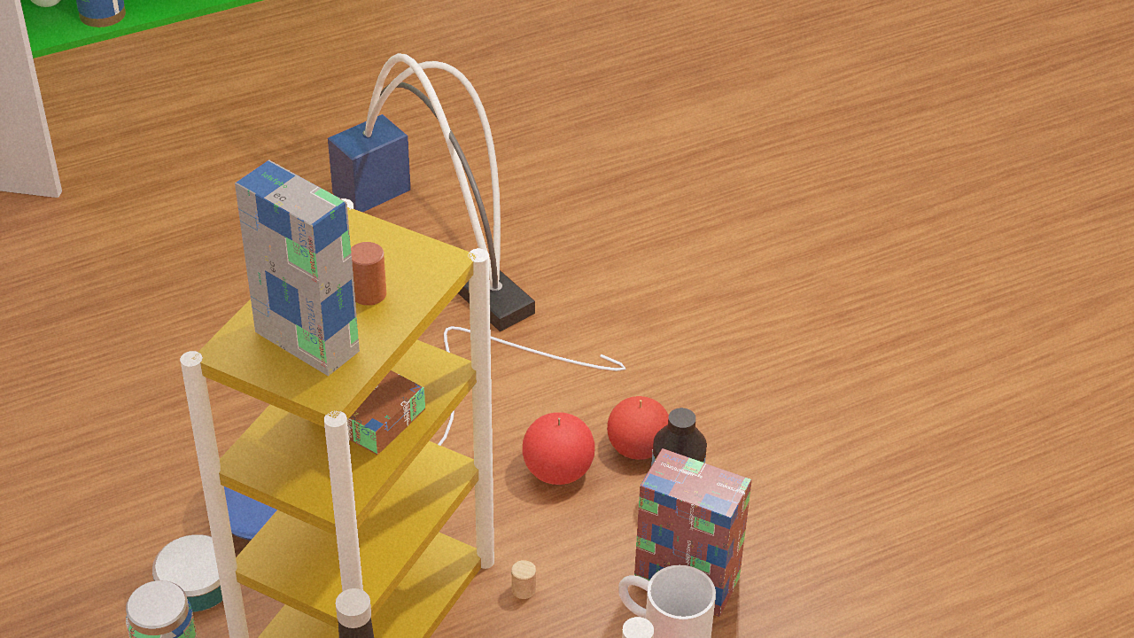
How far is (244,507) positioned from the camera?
6.794ft

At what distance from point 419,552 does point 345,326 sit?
0.342m

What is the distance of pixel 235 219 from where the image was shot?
244.2 cm

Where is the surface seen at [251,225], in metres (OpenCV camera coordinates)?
(-0.264, -0.078, 1.543)

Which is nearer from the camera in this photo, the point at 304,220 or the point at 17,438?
the point at 304,220

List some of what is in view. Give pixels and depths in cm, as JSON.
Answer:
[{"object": "mug", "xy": [674, 599], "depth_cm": 195.4}, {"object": "box", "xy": [693, 521], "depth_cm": 189.2}]

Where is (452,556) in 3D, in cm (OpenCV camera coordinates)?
(-12.5, 25.9, 200.7)

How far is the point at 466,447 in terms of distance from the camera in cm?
214.9

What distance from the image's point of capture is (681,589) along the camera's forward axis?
1.942 m

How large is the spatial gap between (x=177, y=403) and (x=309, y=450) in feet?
1.685

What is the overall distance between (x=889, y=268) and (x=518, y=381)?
522 mm

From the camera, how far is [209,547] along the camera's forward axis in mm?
1988

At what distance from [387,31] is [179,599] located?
1173 millimetres

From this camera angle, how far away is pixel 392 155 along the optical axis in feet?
7.968

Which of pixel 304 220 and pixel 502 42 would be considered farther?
pixel 502 42

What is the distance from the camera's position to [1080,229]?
8.048 ft

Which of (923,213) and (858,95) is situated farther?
(858,95)

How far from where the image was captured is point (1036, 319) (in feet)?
7.624
